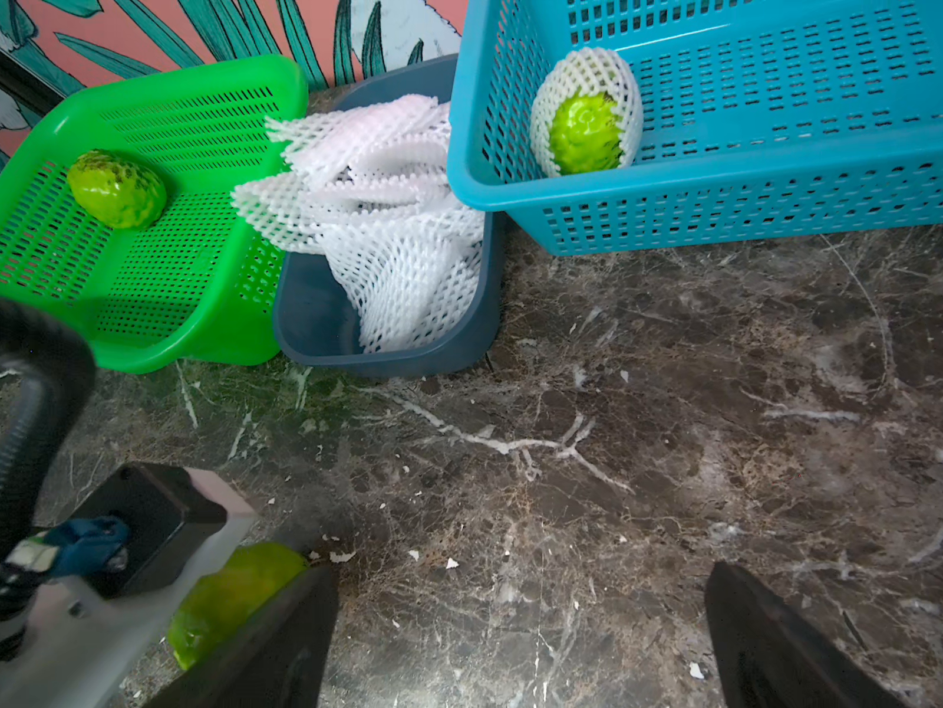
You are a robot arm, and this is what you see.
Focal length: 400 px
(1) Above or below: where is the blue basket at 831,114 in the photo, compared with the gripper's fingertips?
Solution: above
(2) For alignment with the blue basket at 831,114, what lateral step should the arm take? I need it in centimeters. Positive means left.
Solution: -22.7
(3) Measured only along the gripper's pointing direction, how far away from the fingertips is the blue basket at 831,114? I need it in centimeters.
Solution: 27.0
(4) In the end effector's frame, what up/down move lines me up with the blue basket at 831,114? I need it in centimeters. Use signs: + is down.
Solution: -11.1
